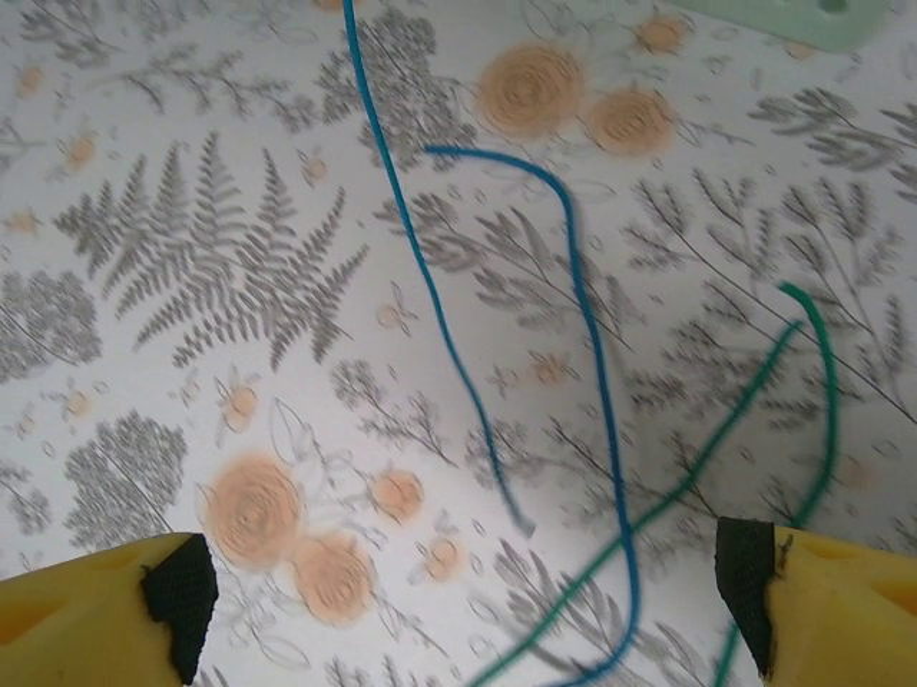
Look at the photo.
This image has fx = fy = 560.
Horizontal direction the floral table cover @ (x=224, y=364) must be moved in the image to align with the gripper: right.
The pale mint basket @ (x=826, y=25), when compared with the floral table cover @ (x=224, y=364) in the photo, sits on the right.
Gripper direction (vertical, image) to get closer to the pale mint basket @ (x=826, y=25): up.
the on-screen vertical direction for getting the floral table cover @ (x=224, y=364) to the pale mint basket @ (x=826, y=25) is up
